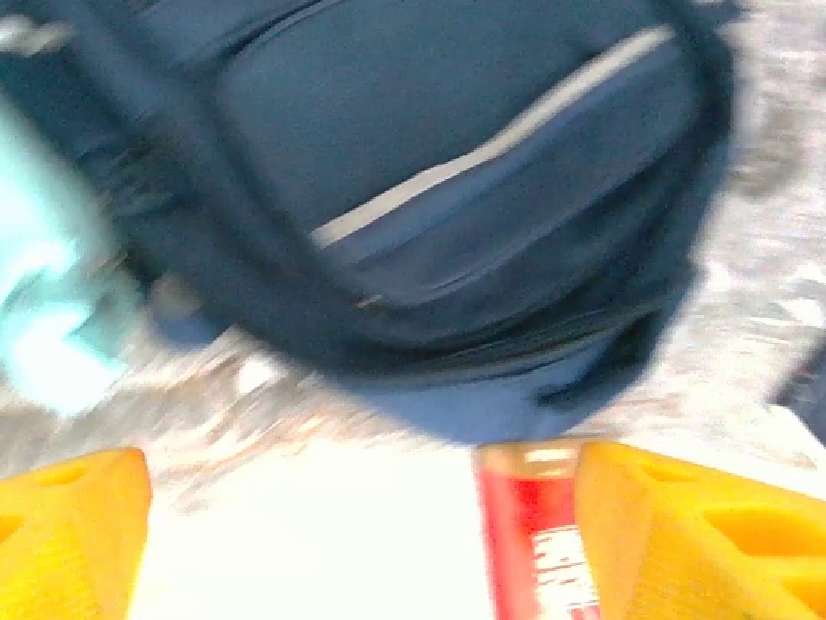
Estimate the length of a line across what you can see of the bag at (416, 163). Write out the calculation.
Actual span ≈ 32.9 cm
Endpoints: (74, 163), (724, 163)
Span in pixels = 724 - 74 = 650 px
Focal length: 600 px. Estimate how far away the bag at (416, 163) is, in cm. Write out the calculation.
Depth = focal length × actual span / span in pixels = 600 × 32.9 / 650 = 30.4 cm
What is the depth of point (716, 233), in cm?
39.9
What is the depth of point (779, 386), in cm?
37.0
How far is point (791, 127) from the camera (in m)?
0.448
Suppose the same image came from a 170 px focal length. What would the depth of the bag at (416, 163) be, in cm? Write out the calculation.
Depth = focal length × actual span / span in pixels = 170 × 32.9 / 650 = 8.6 cm
